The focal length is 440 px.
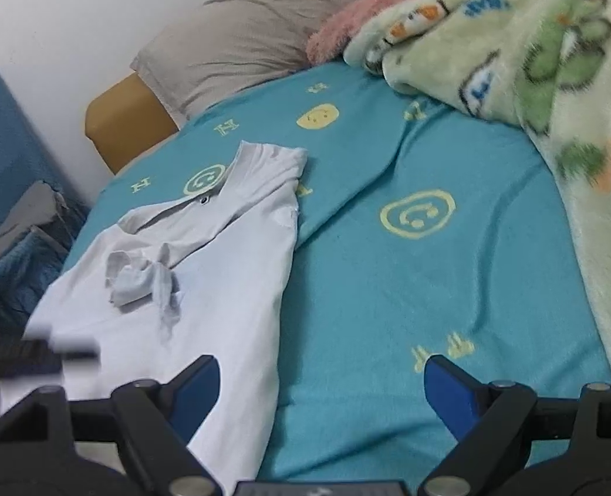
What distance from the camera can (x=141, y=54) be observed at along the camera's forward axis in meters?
0.987

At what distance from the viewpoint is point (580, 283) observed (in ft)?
0.847

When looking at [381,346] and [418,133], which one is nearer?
[381,346]

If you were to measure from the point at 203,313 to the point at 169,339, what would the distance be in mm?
40

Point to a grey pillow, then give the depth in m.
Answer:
(267, 25), 0.908 m

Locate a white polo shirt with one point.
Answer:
[209, 283]

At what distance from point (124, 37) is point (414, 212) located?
3.432ft

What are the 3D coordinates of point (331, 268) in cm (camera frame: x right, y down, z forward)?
(2.3, 1.8, 38.5)

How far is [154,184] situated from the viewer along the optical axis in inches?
30.83

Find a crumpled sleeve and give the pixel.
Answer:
(141, 286)

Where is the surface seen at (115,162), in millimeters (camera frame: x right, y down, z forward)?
(-515, -235, 1094)

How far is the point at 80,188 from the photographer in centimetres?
127.8

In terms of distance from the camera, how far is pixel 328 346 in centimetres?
30.9

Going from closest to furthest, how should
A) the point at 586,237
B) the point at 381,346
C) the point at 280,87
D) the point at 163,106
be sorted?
the point at 586,237 < the point at 381,346 < the point at 280,87 < the point at 163,106

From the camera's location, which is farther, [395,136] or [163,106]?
[163,106]

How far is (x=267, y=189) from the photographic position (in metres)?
0.496

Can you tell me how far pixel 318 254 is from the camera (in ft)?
1.333

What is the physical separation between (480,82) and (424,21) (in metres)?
0.175

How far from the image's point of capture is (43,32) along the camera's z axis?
99.9 cm

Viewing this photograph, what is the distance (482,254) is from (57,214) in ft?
3.517

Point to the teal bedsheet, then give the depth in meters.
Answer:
(420, 295), 0.327 meters
